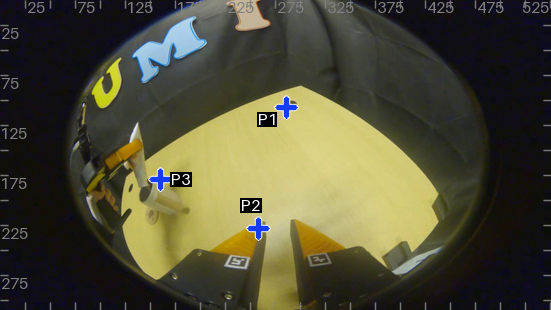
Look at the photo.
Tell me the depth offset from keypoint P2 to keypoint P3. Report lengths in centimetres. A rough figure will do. 26
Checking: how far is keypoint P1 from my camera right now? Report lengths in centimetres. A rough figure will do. 46
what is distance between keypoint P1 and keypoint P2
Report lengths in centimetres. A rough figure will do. 46
